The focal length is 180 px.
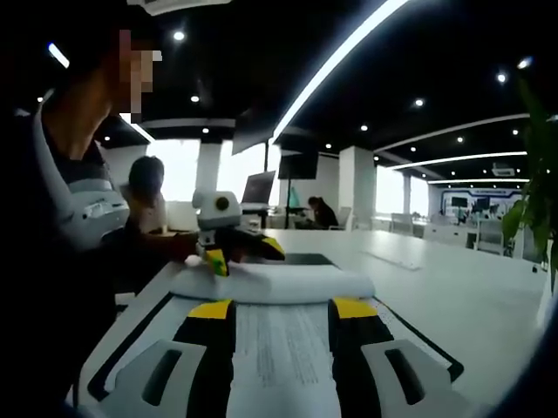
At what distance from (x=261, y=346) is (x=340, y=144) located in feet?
17.437

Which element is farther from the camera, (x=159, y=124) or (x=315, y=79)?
(x=159, y=124)

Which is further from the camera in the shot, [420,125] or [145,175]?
[420,125]

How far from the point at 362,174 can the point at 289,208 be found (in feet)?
10.165

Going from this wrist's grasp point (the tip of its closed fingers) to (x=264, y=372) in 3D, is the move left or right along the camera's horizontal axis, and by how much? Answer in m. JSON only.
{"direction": "left", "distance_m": 0.027}

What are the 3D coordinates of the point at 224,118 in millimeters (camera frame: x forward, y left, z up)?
(3773, 1357, 2274)

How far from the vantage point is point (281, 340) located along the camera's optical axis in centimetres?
16.5

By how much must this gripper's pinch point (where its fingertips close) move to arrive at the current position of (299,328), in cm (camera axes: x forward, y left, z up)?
(6.0, -0.9, -7.9)

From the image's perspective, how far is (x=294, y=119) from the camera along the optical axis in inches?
150.35

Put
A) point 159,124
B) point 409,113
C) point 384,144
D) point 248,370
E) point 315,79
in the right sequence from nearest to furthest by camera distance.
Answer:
point 248,370, point 315,79, point 409,113, point 159,124, point 384,144

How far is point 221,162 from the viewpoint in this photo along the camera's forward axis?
183.14 inches

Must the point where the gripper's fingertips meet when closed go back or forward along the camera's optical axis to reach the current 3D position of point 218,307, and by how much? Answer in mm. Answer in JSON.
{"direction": "back", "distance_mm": 38}

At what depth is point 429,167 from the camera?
16.022ft

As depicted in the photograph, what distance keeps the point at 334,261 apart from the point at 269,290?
0.271 m

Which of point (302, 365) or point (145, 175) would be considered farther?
point (145, 175)

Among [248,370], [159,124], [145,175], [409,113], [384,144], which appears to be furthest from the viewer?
[384,144]

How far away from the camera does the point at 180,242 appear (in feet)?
1.250

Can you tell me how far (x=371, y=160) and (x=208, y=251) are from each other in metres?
5.207

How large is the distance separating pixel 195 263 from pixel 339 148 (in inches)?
207.95

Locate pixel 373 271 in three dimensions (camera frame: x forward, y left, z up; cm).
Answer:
(39.1, -21.9, -13.4)

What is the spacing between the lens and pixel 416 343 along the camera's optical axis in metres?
0.128

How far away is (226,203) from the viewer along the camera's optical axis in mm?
317

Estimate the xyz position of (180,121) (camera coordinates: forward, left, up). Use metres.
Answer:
(3.591, 2.472, 2.296)

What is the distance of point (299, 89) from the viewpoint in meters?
2.648

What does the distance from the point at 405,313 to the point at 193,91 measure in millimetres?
3916

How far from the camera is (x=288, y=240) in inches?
29.30

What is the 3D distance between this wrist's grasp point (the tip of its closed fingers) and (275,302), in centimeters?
13.9
